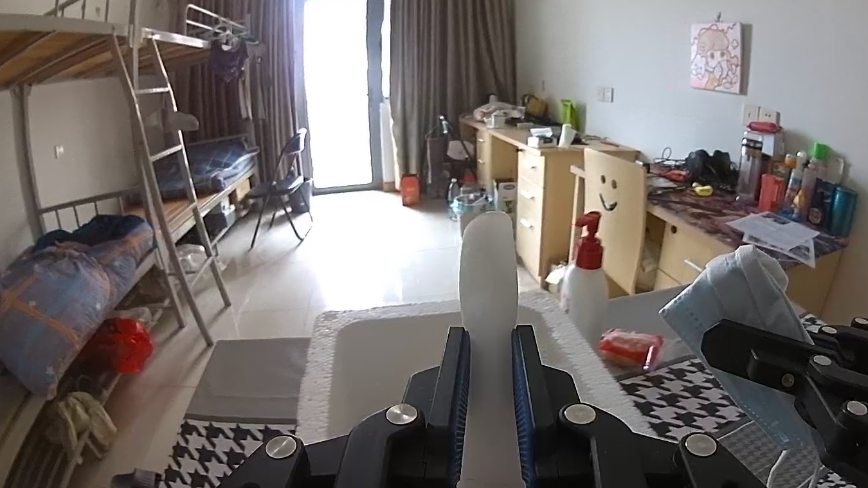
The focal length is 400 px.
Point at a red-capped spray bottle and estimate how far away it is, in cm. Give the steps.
Position in the image: (583, 291)
Endpoints: (564, 278), (606, 280)
Size in the image = sqrt((606 - 564)^2 + (280 - 278)^2) = 42 px
True size ≈ 4.1 cm
Depth = focal length * true size / size in the image = 400 * 4.1 / 42 = 39.0 cm
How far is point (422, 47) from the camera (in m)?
3.340
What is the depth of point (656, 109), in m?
1.787
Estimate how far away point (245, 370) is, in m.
0.408
